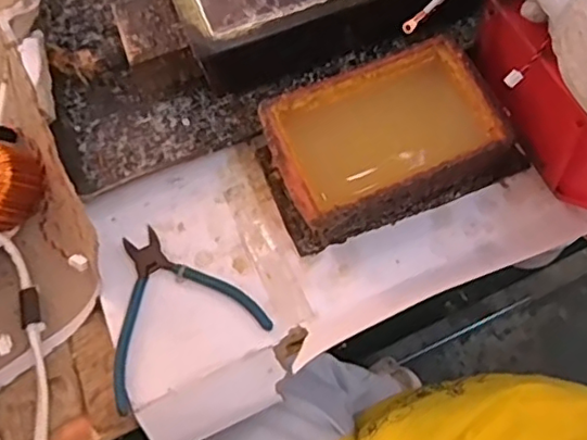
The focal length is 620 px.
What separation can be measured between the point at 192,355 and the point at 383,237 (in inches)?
7.28

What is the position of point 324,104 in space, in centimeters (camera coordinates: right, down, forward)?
(3.0, -10.8, 57.1)

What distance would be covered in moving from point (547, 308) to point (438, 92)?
2.699 ft

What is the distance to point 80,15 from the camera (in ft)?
2.339

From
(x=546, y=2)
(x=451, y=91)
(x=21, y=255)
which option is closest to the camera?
(x=546, y=2)

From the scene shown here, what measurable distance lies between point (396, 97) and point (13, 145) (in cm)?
36.5

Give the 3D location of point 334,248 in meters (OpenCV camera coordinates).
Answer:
(0.040, 0.022, 0.573)

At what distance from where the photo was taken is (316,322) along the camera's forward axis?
54.3 centimetres

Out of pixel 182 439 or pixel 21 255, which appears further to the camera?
pixel 21 255

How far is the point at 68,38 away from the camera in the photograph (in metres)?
0.699

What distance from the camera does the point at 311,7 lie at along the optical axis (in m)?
0.582

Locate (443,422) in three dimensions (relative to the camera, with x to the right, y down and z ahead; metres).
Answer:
(0.120, 0.155, 0.507)

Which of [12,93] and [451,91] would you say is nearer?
[451,91]

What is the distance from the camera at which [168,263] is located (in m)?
0.580

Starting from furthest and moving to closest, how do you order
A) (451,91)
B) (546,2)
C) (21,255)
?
(21,255) → (451,91) → (546,2)

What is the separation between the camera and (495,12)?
1.731 feet

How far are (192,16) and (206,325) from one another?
0.910 feet

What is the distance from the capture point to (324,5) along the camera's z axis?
0.582 m

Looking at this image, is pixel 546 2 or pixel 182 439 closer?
pixel 546 2

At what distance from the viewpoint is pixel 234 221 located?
1.955 ft

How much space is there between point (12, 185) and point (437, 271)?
38.0 centimetres

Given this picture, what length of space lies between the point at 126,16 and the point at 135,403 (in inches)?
13.60

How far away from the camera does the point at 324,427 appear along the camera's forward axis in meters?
0.583
